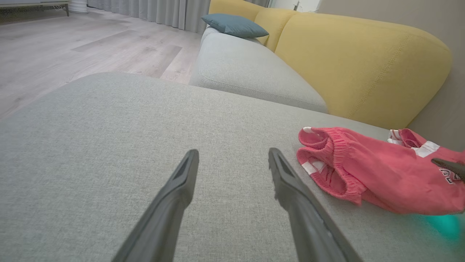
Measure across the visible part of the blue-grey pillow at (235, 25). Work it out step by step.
Real span: about 65.2 cm
Opposite edges: (202, 16), (268, 34)
Span in the image = sqrt((268 - 202)^2 + (34 - 16)^2) = 68 px
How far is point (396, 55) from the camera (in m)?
0.553
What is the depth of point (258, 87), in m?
0.639
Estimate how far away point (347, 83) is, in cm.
69.7
